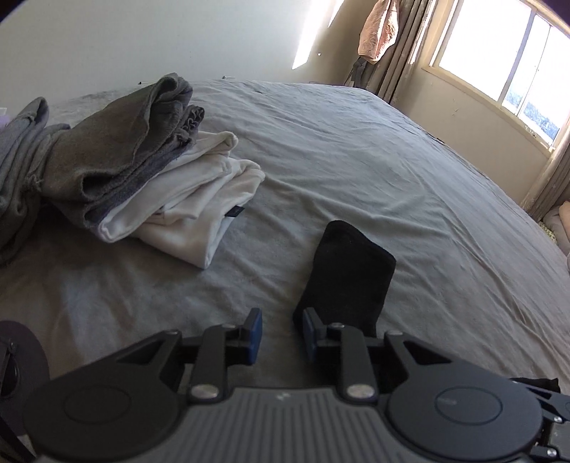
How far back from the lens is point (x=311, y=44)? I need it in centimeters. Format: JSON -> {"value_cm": 152.4}
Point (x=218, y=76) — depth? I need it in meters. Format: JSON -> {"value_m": 1.232}
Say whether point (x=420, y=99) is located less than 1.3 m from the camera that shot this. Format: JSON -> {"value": false}
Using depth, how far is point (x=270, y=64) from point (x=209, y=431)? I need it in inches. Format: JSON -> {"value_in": 74.0}
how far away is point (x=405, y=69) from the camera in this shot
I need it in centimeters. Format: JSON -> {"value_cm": 167.7}
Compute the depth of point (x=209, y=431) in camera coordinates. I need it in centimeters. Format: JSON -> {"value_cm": 4.7}
